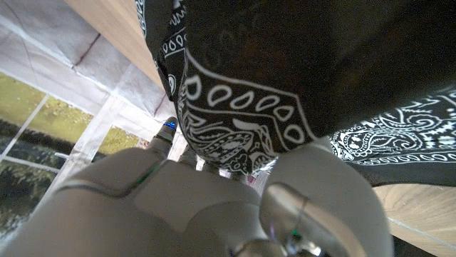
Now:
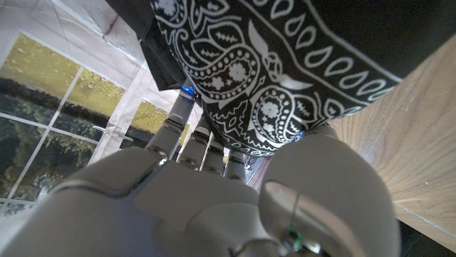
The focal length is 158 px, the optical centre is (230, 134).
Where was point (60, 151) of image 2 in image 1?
[13, 182]
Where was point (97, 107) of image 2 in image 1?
[61, 134]
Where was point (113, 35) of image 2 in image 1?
[83, 66]
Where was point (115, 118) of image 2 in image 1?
[81, 145]
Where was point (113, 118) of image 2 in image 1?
[79, 145]
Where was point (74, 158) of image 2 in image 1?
[28, 188]
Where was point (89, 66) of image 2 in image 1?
[55, 94]
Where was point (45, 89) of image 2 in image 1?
[4, 117]
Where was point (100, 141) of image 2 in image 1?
[62, 169]
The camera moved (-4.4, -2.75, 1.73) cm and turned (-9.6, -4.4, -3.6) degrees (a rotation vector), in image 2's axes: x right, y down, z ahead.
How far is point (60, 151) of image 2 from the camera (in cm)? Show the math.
Same point in image 1: (13, 182)
Lens distortion: small
With the camera's turn undone = (13, 182) rotated by (9.6, 4.4, 3.6) degrees = (48, 140)
Shift in x = 48 - 60 = -12 px
Pixels from centre = 48 - 230 = -182 px
Depth = (focal length · move right - pixels from centre · move ahead) / shift = (158 · (-4.4) - (-182) · 1.73) / (-12) = (-695.2 - (-314.86)) / (-12) = -380.34 / (-12) = 31.7 cm
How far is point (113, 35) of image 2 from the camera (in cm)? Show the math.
Same point in image 1: (83, 66)
Lens distortion: small, but non-square pixels can throw off triangulation
Depth ≈ 31.4 cm
